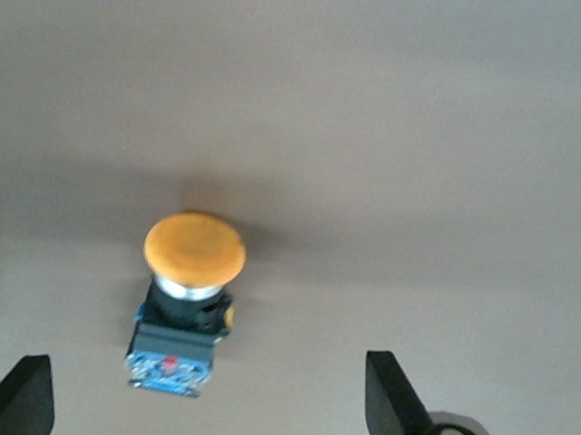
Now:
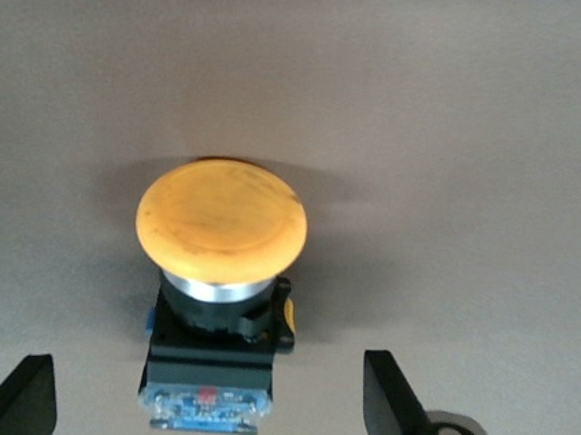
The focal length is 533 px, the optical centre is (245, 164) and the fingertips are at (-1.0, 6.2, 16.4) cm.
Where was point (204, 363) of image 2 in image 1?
[172, 340]
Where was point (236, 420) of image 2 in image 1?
[186, 384]
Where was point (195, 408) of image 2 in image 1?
[161, 372]
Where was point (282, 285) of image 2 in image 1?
[227, 298]
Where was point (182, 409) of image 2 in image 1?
[152, 372]
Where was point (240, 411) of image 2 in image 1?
[190, 377]
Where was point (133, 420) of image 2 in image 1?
[117, 379]
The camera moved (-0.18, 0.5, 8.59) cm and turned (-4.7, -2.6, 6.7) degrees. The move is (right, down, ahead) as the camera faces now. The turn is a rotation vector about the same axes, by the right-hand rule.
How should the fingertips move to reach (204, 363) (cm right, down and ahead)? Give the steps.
In image 1: (172, 340)
Lens distortion: small
Corrected for the turn = (172, 340) rotated by (4.7, 2.6, -6.7) degrees = (216, 298)
Disparity in y = 298 − 363 = -65 px
Pixels from centre = 298 − 164 = 134 px
Depth = (focal length × move down − pixels from centre × move ahead) ÷ disparity = (533 × 0.5 − 134 × 8.59) ÷ (-65) = (266.5 − 1151.06) ÷ (-65) = -884.56 ÷ (-65) = 13.6 cm
Right of the camera = (x − centre x) × depth ÷ focal length = (204 − 245) × 13.6 ÷ 533 = -1.0 cm
Down from the camera = (y − centre y) × depth ÷ focal length = (363 − 164) × 13.6 ÷ 533 = 5.1 cm
Offset = (right, down, depth) − fingertips = (-1.0, 5.1, 13.6) − (-1.0, 6.2, 16.4) = (0.0, -1.1, -2.8) cm
Between the fingers? maybe
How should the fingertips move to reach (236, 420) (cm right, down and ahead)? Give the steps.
In image 1: (186, 384)
Lens distortion: small
Corrected for the turn = (186, 384) rotated by (4.7, 2.6, -6.7) degrees = (234, 338)
Disparity in y = 338 − 420 = -82 px
Pixels from centre = 338 − 164 = 174 px
Depth = (focal length × move down − pixels from centre × move ahead) ÷ disparity = (533 × 0.5 − 174 × 8.59) ÷ (-82) = (266.5 − 1494.66) ÷ (-82) = -1228.16 ÷ (-82) = 15.0 cm
Right of the camera = (x − centre x) × depth ÷ focal length = (236 − 245) × 15.0 ÷ 533 = -0.3 cm
Down from the camera = (y − centre y) × depth ÷ focal length = (420 − 164) × 15.0 ÷ 533 = 7.2 cm
Offset = (right, down, depth) − fingertips = (-0.3, 7.2, 15.0) − (-1.0, 6.2, 16.4) = (0.7, 1.0, -1.4) cm
Between the fingers? yes
